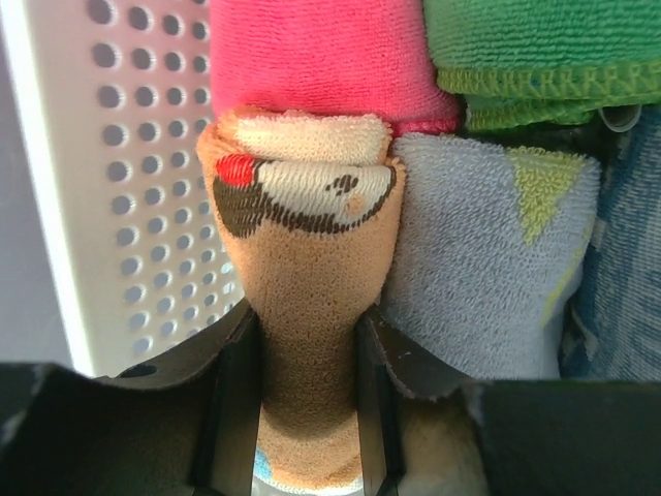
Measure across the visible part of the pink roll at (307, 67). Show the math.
True size ≈ 5.7 cm
Edge pixels: (211, 67), (432, 67)
Size in the image = 432 − 211 = 221 px
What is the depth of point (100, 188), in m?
0.127
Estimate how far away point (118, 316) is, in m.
0.146
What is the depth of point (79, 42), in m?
0.110
